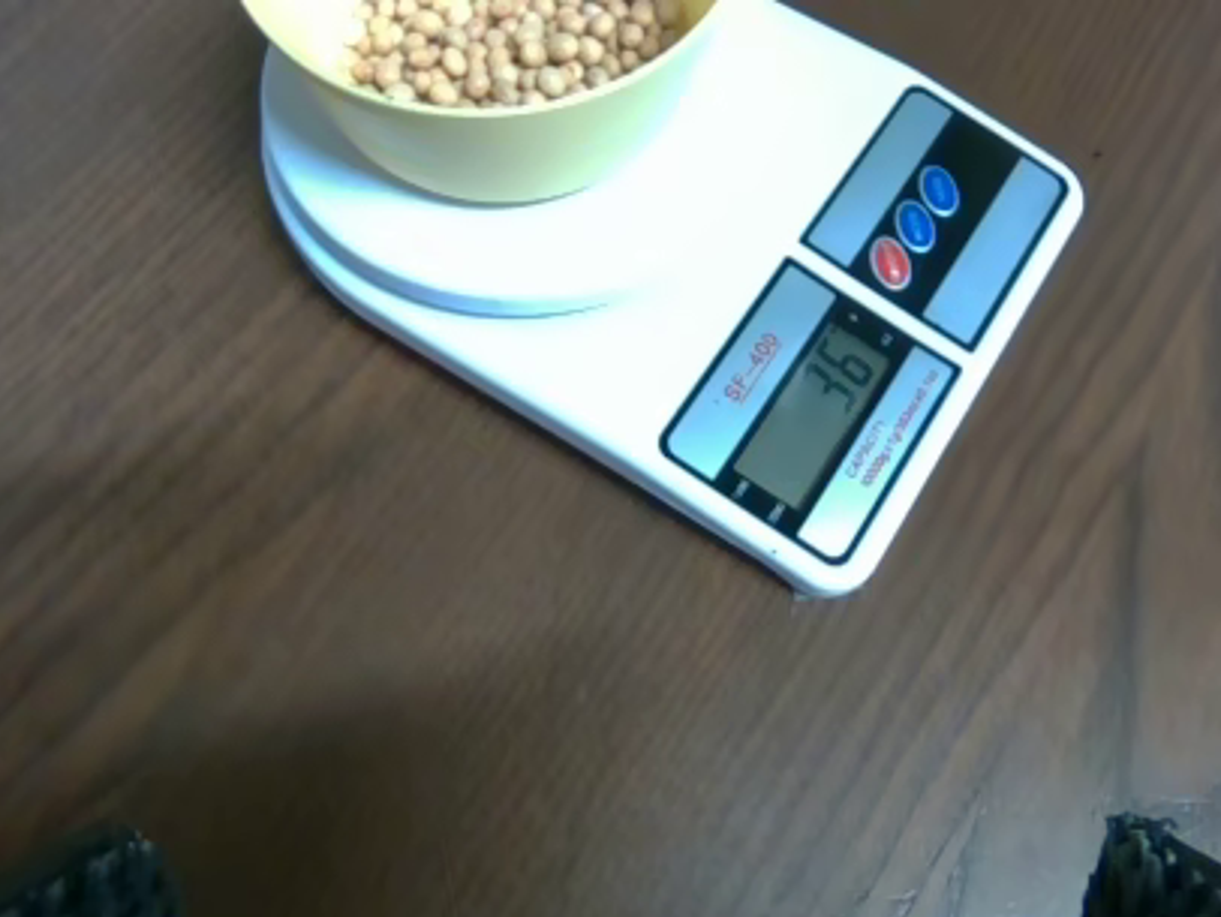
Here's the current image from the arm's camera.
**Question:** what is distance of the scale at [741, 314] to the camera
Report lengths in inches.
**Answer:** 10.0 inches

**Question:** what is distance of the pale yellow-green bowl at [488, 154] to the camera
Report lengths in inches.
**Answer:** 8.5 inches

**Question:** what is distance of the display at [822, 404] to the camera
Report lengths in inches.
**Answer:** 9.8 inches

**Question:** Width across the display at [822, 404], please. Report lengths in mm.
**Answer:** 20 millimeters

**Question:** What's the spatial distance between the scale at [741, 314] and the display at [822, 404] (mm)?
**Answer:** 32 millimeters

